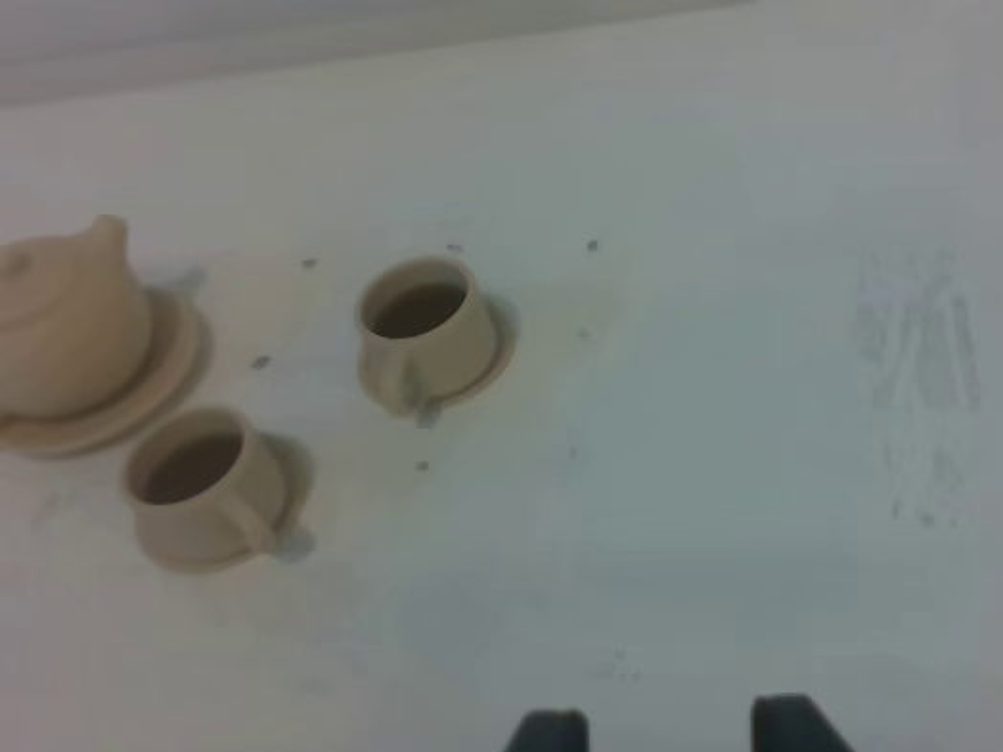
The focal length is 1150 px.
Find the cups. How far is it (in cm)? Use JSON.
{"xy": [192, 488], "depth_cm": 48.9}
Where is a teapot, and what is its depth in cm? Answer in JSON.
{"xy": [67, 316], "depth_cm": 52.2}
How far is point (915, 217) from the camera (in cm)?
55.8
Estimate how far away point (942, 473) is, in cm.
45.7
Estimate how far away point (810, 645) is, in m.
0.418
